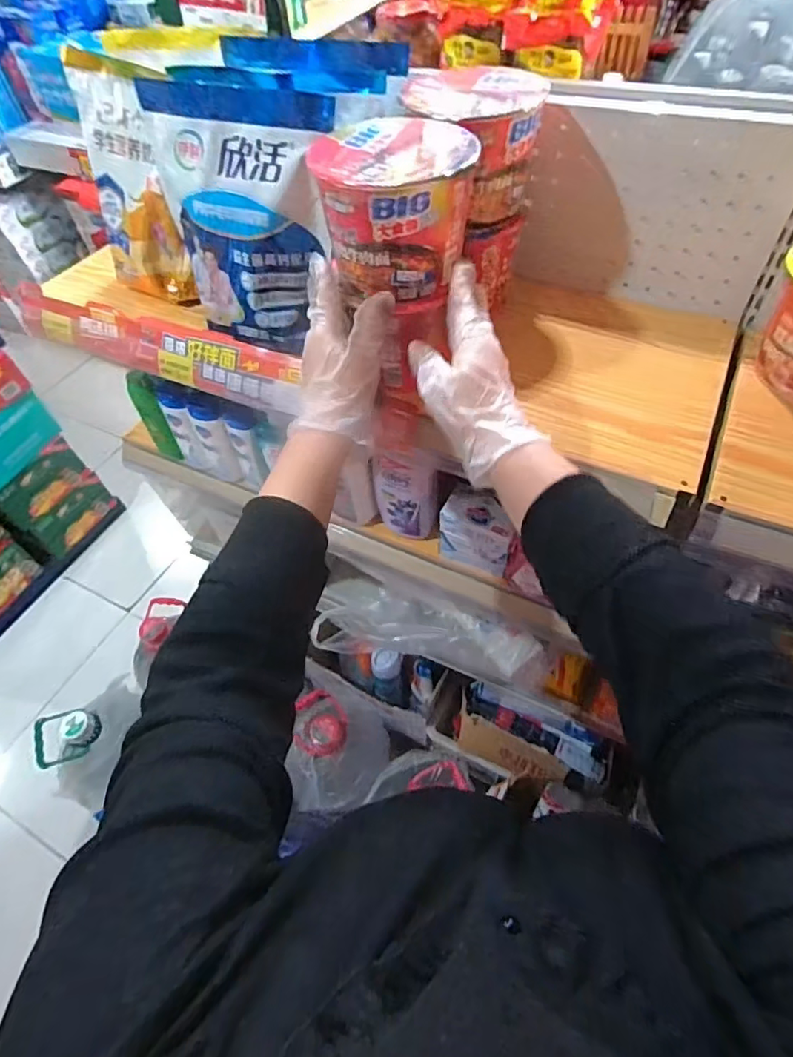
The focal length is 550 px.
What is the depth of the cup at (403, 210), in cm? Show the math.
Edge pixels: (400, 115), (400, 305)
Actual size ≈ 17.5 cm
Size in the image = 305 − 115 = 190 px
Depth = focal length × actual size / size in the image = 550 × 17.5 / 190 = 50.7 cm
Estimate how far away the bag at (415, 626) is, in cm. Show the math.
Edge pixels: (317, 608), (545, 650)
Actual size ≈ 38.5 cm
Size in the image = √((545 − 317)² + (650 − 608)²) = 232 px
Depth = focal length × actual size / size in the image = 550 × 38.5 / 232 = 91.3 cm
